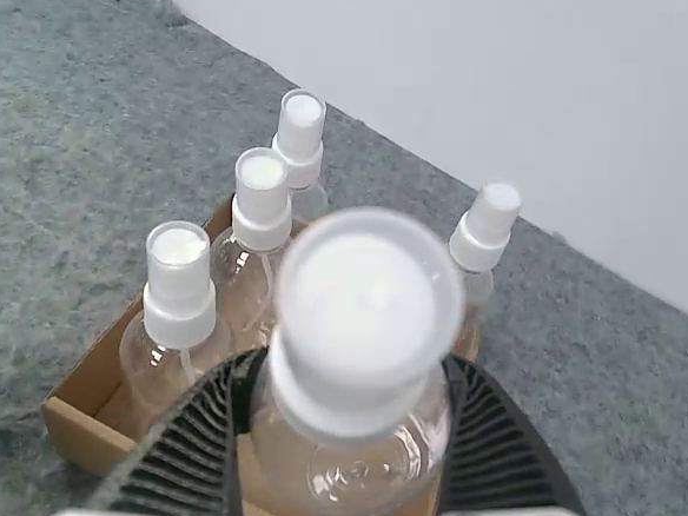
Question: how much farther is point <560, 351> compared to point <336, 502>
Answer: 24.7 centimetres

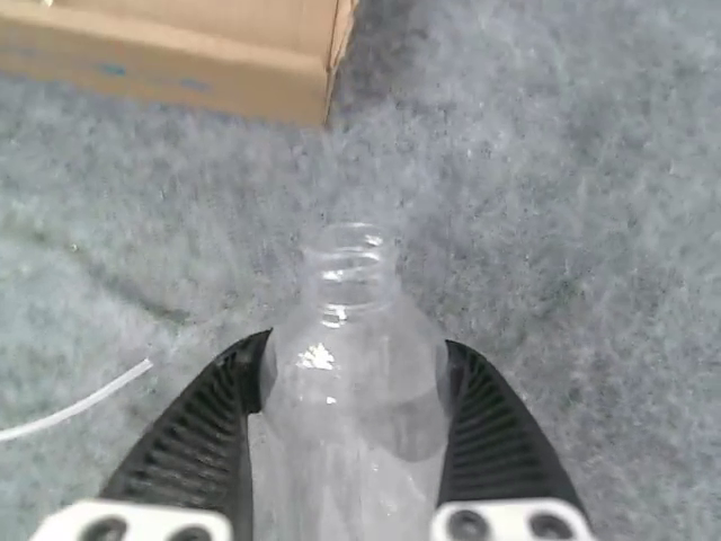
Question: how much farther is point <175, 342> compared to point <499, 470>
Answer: 9.3 centimetres

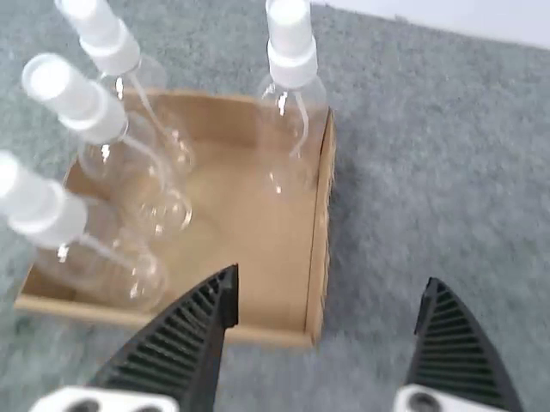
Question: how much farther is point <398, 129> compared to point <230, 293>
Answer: 19.9 centimetres

